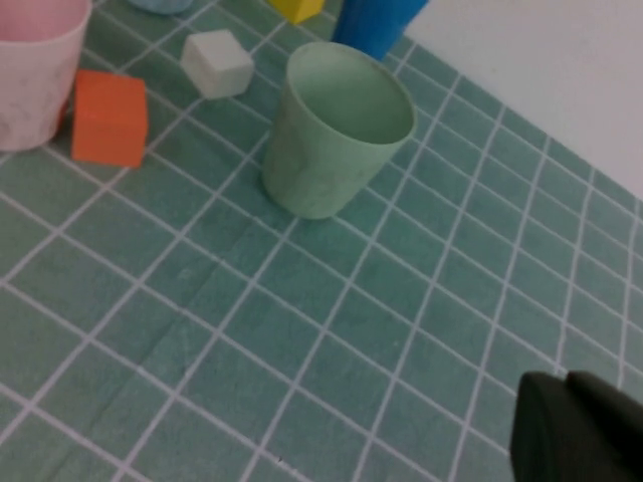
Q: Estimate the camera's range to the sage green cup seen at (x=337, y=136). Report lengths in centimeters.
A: Somewhere near 31.9 cm.
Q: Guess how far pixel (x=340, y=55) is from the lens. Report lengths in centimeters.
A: Maybe 36.2 cm.
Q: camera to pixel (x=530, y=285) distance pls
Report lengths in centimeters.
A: 45.0 cm.
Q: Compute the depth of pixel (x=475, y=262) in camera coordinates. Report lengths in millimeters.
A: Roughly 441 mm.
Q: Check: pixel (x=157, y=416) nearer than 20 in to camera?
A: Yep
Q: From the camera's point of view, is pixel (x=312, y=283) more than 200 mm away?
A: Yep
